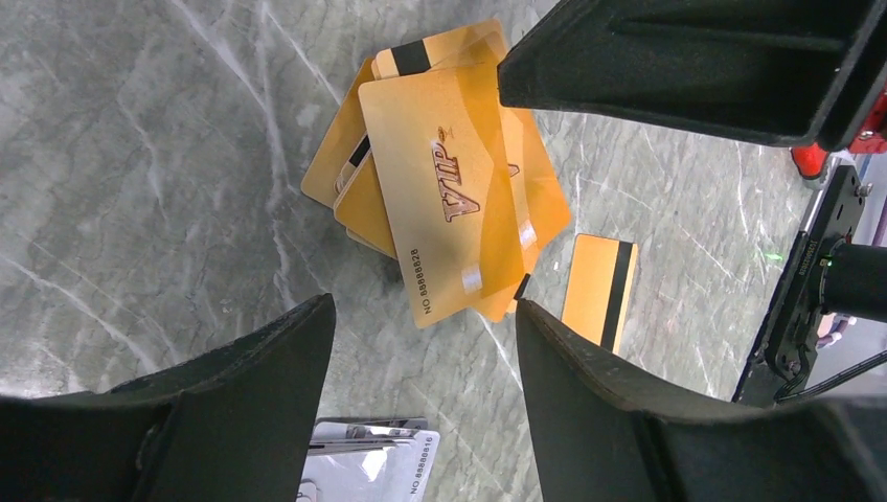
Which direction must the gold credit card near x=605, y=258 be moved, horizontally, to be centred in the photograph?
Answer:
left
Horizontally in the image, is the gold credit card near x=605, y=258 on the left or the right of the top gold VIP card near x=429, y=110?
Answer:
right
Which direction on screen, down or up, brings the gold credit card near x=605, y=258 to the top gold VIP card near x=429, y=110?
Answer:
up
